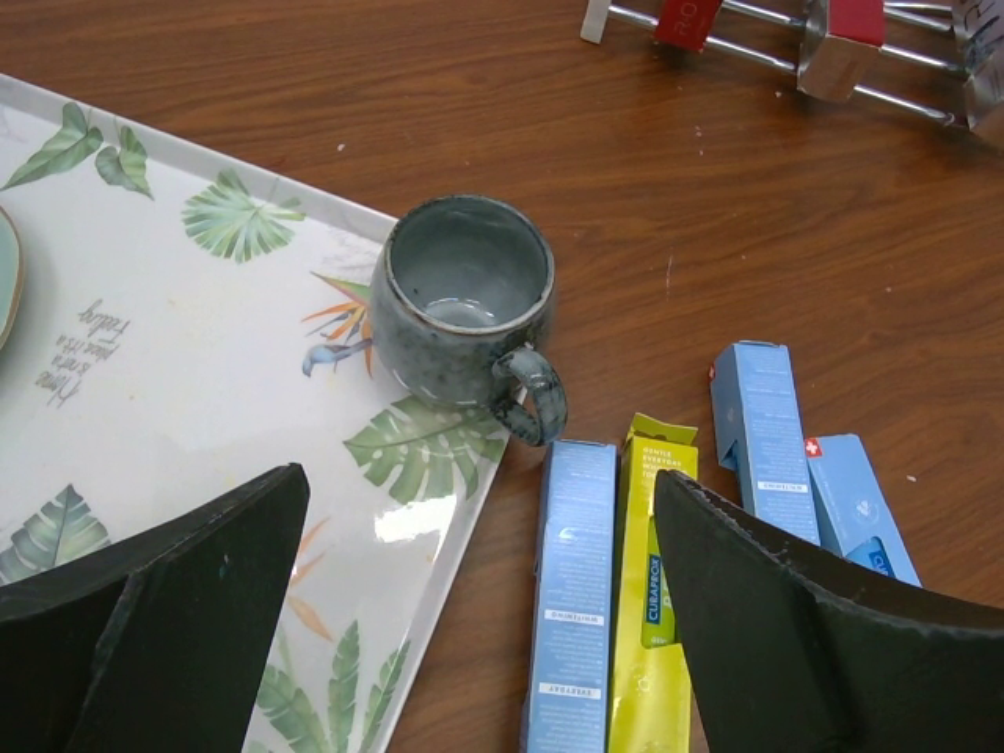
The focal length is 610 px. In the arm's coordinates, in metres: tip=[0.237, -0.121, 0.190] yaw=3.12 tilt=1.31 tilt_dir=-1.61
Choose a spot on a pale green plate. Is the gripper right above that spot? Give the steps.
Pale green plate: at (11, 270)
Spot straight below the gripper: (459, 590)
Error right in the picture ≈ -0.245 m
Error up in the picture ≈ 0.154 m
Picture right, in the arm's axes = (cos(yaw), sin(yaw)) = (cos(3.12), sin(3.12)) = (-1.000, 0.022)
Picture up, in the arm's axes = (-sin(yaw), cos(yaw)) = (-0.022, -1.000)
Move = error right × picture right + error up × picture up = -0.245 × (-1.000, 0.022) + 0.154 × (-0.022, -1.000) = (0.242, -0.159) m
Goal = tip + move = (0.237, -0.121) + (0.242, -0.159) = (0.479, -0.280) m
Distance to move = √(0.242² + (-0.159)²) = 0.290 m
Lined up (within 0.02 m)? 0.290 ≥ 0.02, so no
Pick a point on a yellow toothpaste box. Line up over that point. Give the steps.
Yellow toothpaste box: at (650, 689)
Spot straight below the gripper: (459, 590)
Error right in the picture ≈ 0.084 m
Error up in the picture ≈ -0.046 m
Picture right, in the arm's axes = (cos(yaw), sin(yaw)) = (cos(3.12), sin(3.12)) = (-1.000, 0.022)
Picture up, in the arm's axes = (-sin(yaw), cos(yaw)) = (-0.022, -1.000)
Move = error right × picture right + error up × picture up = 0.084 × (-1.000, 0.022) + (-0.046) × (-0.022, -1.000) = (-0.083, 0.048) m
Goal = tip + move = (0.237, -0.121) + (-0.083, 0.048) = (0.154, -0.073) m
Distance to move = √((-0.083)² + 0.048²) = 0.096 m
Lined up before moving (within 0.02 m)? 0.096 ≥ 0.02, so no
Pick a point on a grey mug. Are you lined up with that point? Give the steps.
Grey mug: at (461, 291)
Spot straight below the gripper: (459, 590)
Error right in the picture ≈ -0.006 m
Error up in the picture ≈ 0.165 m
Picture right, in the arm's axes = (cos(yaw), sin(yaw)) = (cos(3.12), sin(3.12)) = (-1.000, 0.022)
Picture up, in the arm's axes = (-sin(yaw), cos(yaw)) = (-0.022, -1.000)
Move = error right × picture right + error up × picture up = -0.006 × (-1.000, 0.022) + 0.165 × (-0.022, -1.000) = (0.002, -0.165) m
Goal = tip + move = (0.237, -0.121) + (0.002, -0.165) = (0.239, -0.286) m
Distance to move = √(0.002² + (-0.165)²) = 0.165 m
Lined up (within 0.02 m)? 0.165 ≥ 0.02, so no
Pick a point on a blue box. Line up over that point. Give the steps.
Blue box: at (755, 403)
Spot straight below the gripper: (459, 590)
Error right in the picture ≈ 0.156 m
Error up in the picture ≈ 0.093 m
Picture right, in the arm's axes = (cos(yaw), sin(yaw)) = (cos(3.12), sin(3.12)) = (-1.000, 0.022)
Picture up, in the arm's axes = (-sin(yaw), cos(yaw)) = (-0.022, -1.000)
Move = error right × picture right + error up × picture up = 0.156 × (-1.000, 0.022) + 0.093 × (-0.022, -1.000) = (-0.158, -0.090) m
Goal = tip + move = (0.237, -0.121) + (-0.158, -0.090) = (0.079, -0.211) m
Distance to move = √((-0.158)² + (-0.090)²) = 0.182 m
Lined up before moving (within 0.02 m)? 0.182 ≥ 0.02, so no
